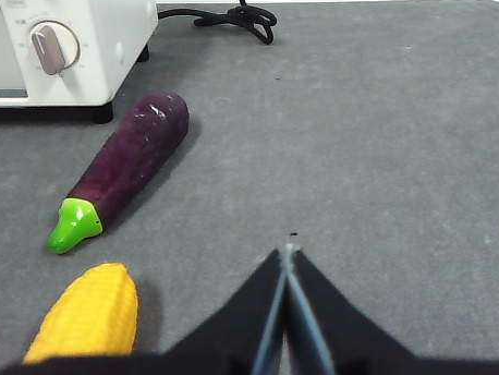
What's the minimum gripper opening that fits around the eggplant? Answer: 36 mm
The eggplant or the corn: which one is nearer the camera? Answer: The corn
If you measured straight from the corn @ 92,319 to the eggplant @ 153,129 with a ruler, what would you get? Answer: 175 mm
